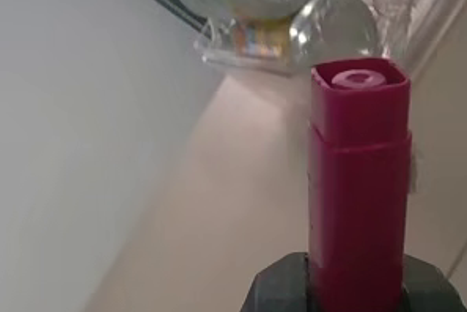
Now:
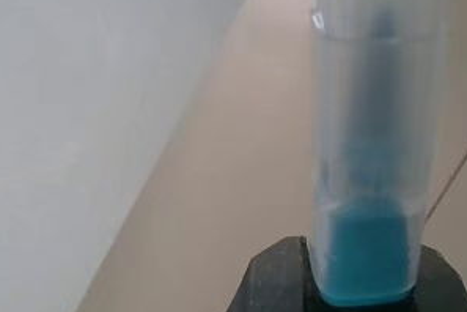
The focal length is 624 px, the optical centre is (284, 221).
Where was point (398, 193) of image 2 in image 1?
moved
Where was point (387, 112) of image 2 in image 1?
moved
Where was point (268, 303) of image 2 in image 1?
on the gripper
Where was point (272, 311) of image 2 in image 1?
on the gripper
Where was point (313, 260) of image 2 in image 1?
on the gripper
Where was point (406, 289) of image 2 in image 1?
on the gripper
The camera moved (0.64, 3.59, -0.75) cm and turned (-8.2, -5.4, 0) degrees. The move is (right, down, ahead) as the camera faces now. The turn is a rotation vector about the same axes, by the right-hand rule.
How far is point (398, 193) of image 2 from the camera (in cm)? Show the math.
Same point in image 1: it moved, so can't triangulate
Depth by eye ~ 6.4 cm
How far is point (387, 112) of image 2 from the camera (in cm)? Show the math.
Same point in image 1: it moved, so can't triangulate
Depth by eye ~ 6.1 cm
